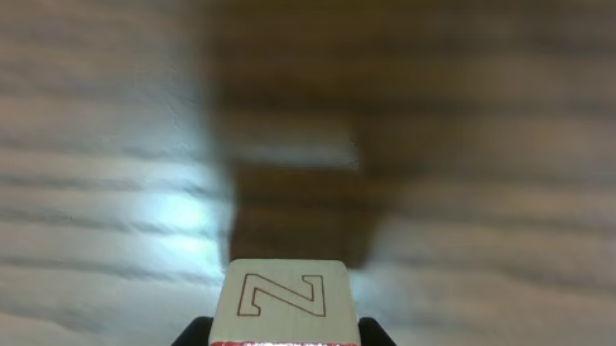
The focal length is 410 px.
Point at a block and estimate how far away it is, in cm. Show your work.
Pixel: (284, 332)
Opposite edges: (210, 340), (359, 340)
Size in the image = 359 - 210 = 149 px
True size ≈ 2.9 cm
Depth = focal length · true size / size in the image = 410 · 2.9 / 149 = 8.0 cm
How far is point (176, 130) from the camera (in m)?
0.091
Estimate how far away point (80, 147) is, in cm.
9.4
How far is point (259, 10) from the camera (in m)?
0.080
